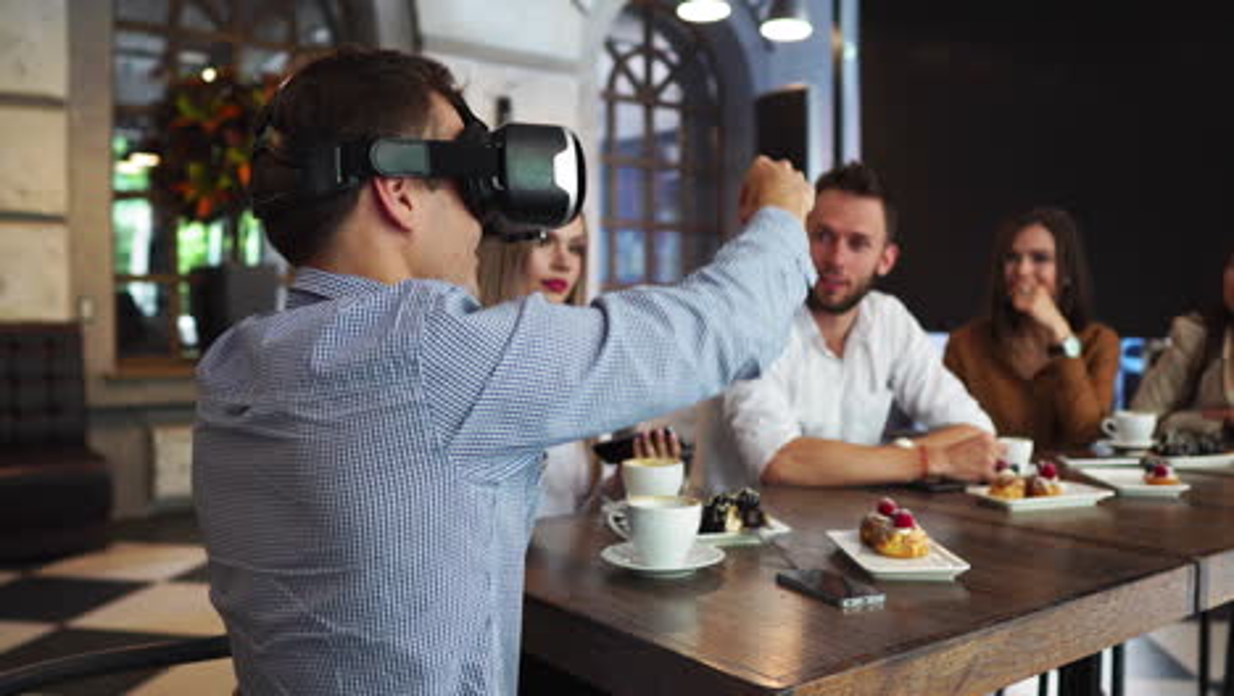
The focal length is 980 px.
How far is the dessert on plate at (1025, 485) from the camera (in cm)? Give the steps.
Opposite edges: (988, 487), (1062, 487)
Actual size ≈ 11.3 cm
Size in pixels = 1062 - 988 = 74 px
Depth = focal length × actual size / size in pixels = 980 × 11.3 / 74 = 149.6 cm
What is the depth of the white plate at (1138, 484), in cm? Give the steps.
Opposite edges: (1089, 480), (1188, 484)
Actual size ≈ 15.8 cm
Size in pixels = √((1188 - 1089)² + (484 - 480)²) = 99 px
Depth = focal length × actual size / size in pixels = 980 × 15.8 / 99 = 156.4 cm
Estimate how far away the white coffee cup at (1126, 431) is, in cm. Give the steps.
Opposite edges: (1102, 427), (1156, 427)
Actual size ≈ 11.8 cm
Size in pixels = 1156 - 1102 = 54 px
Depth = focal length × actual size / size in pixels = 980 × 11.8 / 54 = 214.1 cm
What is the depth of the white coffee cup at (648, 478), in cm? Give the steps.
Opposite edges: (620, 479), (685, 476)
Actual size ≈ 8.2 cm
Size in pixels = √((685 - 620)² + (479 - 476)²) = 65 px
Depth = focal length × actual size / size in pixels = 980 × 8.2 / 65 = 123.6 cm
